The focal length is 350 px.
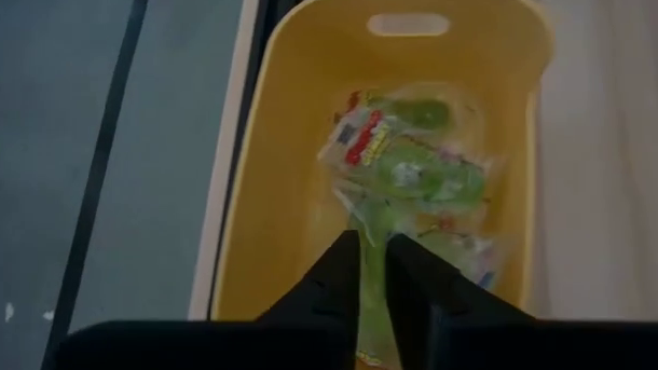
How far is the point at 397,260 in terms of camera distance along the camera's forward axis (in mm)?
84

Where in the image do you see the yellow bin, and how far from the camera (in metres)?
[277, 173], 0.148 metres

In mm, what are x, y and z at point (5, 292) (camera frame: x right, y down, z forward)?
(-1016, 339, 1101)

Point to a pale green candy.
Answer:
(371,301)

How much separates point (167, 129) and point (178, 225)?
0.303 metres

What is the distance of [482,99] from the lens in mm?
164

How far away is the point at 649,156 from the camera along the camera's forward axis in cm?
14.9

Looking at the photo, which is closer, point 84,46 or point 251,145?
point 251,145

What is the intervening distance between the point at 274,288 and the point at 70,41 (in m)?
1.551

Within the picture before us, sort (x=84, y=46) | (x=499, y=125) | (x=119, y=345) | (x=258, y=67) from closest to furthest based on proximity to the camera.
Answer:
(x=119, y=345) → (x=499, y=125) → (x=258, y=67) → (x=84, y=46)

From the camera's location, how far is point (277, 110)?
0.470ft

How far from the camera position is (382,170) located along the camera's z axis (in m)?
0.138

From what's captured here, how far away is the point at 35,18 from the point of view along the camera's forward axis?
1337 millimetres

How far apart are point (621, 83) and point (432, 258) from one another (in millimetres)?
150

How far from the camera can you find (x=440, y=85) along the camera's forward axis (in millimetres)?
165

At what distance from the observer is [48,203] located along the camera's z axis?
1125 mm

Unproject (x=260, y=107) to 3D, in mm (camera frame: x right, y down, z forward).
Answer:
(-26, -30, 133)

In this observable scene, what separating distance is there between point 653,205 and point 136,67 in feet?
4.376

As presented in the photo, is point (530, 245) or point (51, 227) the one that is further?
point (51, 227)
